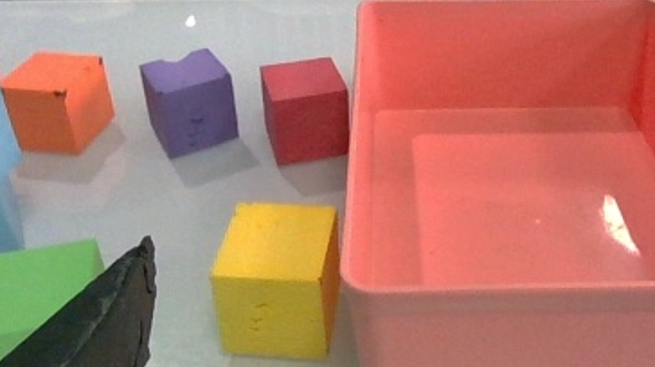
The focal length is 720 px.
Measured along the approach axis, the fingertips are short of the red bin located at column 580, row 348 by 15.0 cm.
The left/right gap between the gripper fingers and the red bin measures 9.1 cm to the right.
